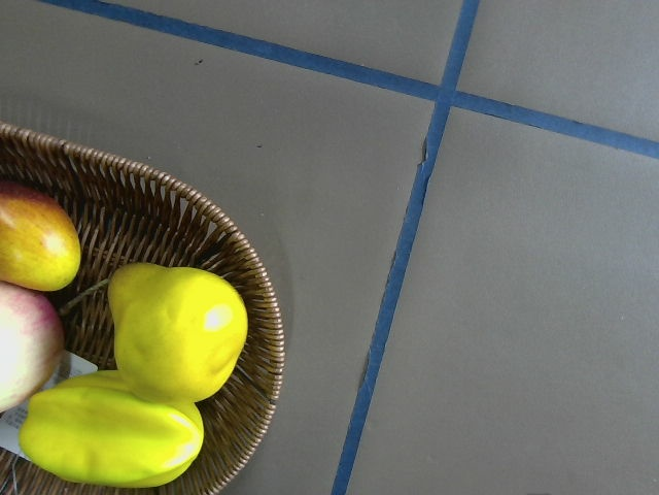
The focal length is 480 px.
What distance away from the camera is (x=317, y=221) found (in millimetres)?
317

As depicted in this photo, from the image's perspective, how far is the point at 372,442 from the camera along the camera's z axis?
1.105ft

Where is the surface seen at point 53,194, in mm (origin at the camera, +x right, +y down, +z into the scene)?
(-177, -33, 303)

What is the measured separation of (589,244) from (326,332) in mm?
186

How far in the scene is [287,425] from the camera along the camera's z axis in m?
0.34

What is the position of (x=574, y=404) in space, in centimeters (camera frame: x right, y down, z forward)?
(17.0, 11.1, 33.3)

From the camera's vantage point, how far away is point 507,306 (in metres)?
0.33

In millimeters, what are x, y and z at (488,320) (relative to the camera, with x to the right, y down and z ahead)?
(108, 51, 326)

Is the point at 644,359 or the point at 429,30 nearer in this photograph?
the point at 429,30

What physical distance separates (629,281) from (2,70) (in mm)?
436

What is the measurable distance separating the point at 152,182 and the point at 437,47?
0.20 metres

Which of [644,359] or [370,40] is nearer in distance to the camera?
[370,40]

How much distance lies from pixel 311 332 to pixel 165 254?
11.0 cm

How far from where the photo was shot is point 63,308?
306mm

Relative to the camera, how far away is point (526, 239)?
1.045ft

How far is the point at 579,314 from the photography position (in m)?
0.33

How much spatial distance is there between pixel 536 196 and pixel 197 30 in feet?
0.80

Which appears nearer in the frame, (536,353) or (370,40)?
(370,40)

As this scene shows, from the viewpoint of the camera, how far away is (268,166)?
1.024 feet

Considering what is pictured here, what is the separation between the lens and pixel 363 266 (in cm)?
32.1

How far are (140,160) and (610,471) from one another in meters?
0.39
